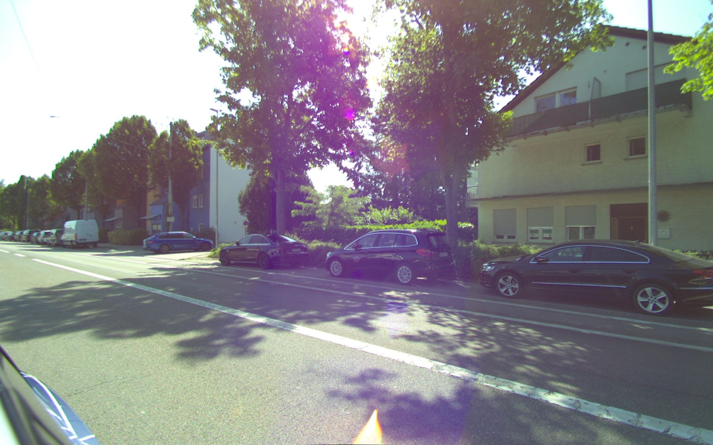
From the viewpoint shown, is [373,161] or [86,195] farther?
[86,195]

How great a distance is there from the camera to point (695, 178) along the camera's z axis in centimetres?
1395

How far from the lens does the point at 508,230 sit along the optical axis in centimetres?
1943

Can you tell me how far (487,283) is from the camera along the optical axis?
9.34 m

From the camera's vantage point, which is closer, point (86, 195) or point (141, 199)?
point (141, 199)

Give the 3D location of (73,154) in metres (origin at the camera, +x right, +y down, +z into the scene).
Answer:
(-39.98, -9.34, 53.45)

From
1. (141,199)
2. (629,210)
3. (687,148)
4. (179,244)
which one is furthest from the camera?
(141,199)

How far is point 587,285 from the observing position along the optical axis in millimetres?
7732

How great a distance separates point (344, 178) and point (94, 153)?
87.0ft

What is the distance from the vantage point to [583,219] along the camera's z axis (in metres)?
16.8

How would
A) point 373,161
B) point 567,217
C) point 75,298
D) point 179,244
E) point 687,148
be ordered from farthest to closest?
1. point 373,161
2. point 179,244
3. point 567,217
4. point 687,148
5. point 75,298

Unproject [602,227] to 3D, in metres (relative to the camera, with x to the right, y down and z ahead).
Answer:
(10.99, 0.26, 16.21)

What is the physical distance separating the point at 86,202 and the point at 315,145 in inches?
1527

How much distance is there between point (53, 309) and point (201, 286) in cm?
338

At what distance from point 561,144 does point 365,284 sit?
12.7 metres

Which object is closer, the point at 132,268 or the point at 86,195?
the point at 132,268

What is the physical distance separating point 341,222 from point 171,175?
1661cm

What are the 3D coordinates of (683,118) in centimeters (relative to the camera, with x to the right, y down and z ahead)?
(1277, -387, 1425)

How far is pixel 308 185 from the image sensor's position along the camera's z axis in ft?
88.2

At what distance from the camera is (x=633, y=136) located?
50.8 feet

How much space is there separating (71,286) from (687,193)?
820 inches

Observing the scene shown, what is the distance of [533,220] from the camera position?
1850 centimetres

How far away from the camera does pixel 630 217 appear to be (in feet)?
50.7
